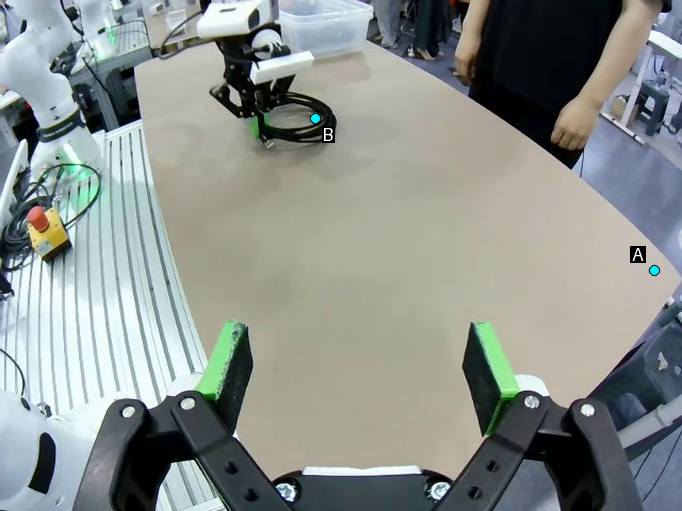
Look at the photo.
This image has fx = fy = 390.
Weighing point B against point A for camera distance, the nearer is point A.
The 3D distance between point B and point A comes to 58.8 cm.
